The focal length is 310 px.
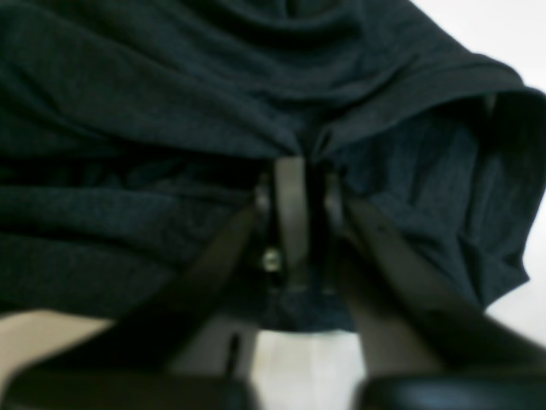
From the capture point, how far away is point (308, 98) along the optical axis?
0.118 m

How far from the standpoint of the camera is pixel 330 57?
0.392ft

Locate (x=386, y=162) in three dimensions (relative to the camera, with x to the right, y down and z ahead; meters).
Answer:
(0.044, -0.017, 0.117)

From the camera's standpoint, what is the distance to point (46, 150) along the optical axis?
0.128m

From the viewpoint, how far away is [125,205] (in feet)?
0.419

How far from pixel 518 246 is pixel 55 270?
17.8 centimetres

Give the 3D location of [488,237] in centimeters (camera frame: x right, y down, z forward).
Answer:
(8.5, 1.3, 11.4)

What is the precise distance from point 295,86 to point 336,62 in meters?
0.019

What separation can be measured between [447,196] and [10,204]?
168 millimetres

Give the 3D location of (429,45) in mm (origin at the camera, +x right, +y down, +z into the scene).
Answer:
(60, -62, 114)

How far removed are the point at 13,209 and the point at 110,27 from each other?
7.8 cm

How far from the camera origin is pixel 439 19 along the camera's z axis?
11.8 centimetres

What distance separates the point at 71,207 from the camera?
0.128m

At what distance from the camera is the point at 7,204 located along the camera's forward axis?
0.130 m

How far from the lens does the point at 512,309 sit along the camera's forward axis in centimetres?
12.1

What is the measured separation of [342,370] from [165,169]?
0.111 metres

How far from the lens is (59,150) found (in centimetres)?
12.8

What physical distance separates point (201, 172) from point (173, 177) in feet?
0.037
